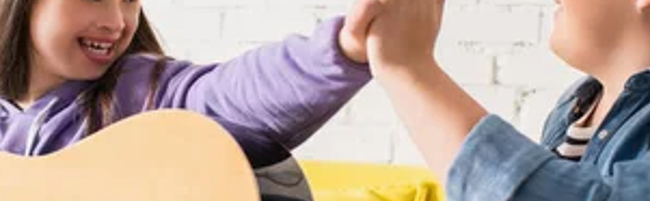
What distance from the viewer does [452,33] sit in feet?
8.32

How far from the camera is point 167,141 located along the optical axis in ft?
4.72

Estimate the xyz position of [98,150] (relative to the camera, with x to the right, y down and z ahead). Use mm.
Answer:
(-252, 55, 1514)

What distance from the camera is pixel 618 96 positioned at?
4.06 ft

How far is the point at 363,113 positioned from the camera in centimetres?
264

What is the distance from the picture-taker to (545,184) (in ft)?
3.45

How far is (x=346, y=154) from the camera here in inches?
105

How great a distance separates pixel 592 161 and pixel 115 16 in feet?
2.20

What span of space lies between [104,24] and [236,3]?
1123 mm

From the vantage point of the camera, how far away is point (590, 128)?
4.45 feet

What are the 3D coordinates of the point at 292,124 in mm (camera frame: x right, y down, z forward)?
(-34, 25, 1442)

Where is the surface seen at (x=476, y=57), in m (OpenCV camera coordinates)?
(0.27, -0.08, 2.51)

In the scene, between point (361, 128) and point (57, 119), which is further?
point (361, 128)

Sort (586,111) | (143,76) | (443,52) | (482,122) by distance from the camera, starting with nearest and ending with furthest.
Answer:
(482,122) < (586,111) < (143,76) < (443,52)

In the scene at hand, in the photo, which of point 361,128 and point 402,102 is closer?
point 402,102

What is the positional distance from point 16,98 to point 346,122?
1006mm

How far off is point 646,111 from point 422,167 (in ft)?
4.36

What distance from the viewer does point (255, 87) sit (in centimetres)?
147

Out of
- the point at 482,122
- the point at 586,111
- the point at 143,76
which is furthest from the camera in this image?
the point at 143,76

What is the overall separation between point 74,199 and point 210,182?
0.21 meters

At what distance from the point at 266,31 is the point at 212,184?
1.37 metres

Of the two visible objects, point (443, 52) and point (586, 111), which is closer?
point (586, 111)

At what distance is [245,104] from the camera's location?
1482 mm
